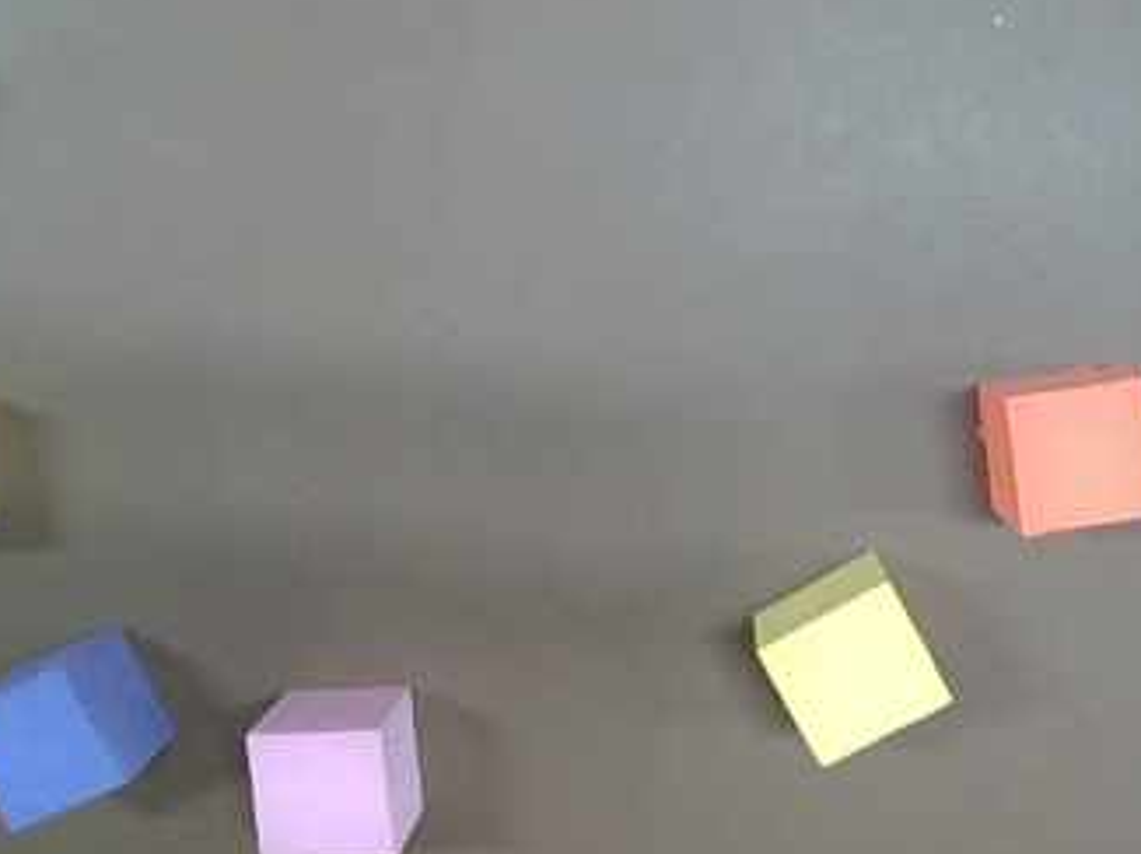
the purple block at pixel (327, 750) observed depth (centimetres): 58
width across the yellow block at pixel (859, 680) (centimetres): 6
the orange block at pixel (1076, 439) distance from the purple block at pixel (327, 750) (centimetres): 34
